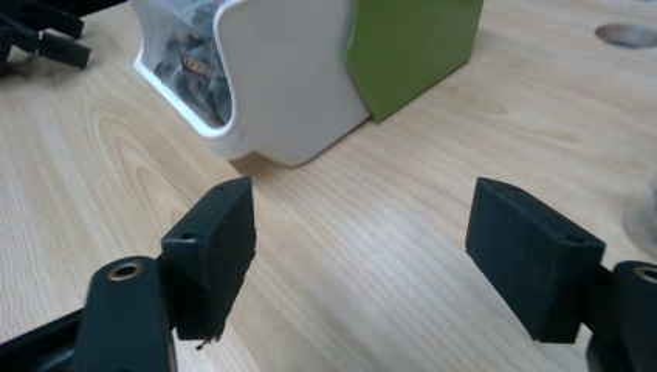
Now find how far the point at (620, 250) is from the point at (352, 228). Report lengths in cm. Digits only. 13.7
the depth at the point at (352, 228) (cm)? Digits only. 19.4
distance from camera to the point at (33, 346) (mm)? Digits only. 58
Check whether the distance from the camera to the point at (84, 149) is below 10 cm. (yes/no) no
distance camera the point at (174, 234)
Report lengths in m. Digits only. 0.069
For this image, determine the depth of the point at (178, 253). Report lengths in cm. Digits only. 6.8
